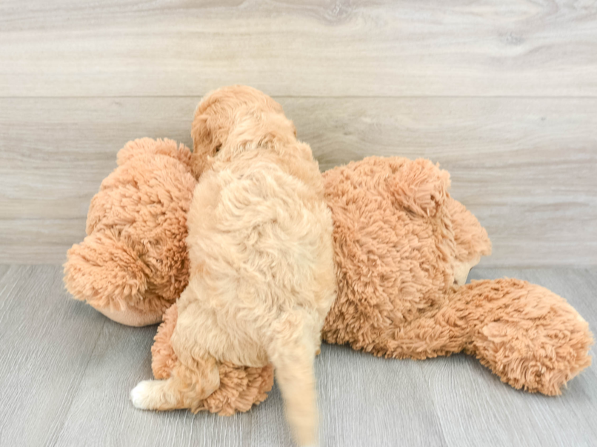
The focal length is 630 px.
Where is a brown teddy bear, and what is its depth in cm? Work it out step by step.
Location: (372, 269)
Opposite edges: (87, 228), (587, 324)
Apparent size = √((587 - 87)² + (324 - 228)²) = 509 px
Actual size ≈ 45.0 cm
Depth = focal length × actual size / apparent size = 630 × 45.0 / 509 = 55.7 cm
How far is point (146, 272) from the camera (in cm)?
57.5
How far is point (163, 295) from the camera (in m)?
0.594
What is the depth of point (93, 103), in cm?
63.9
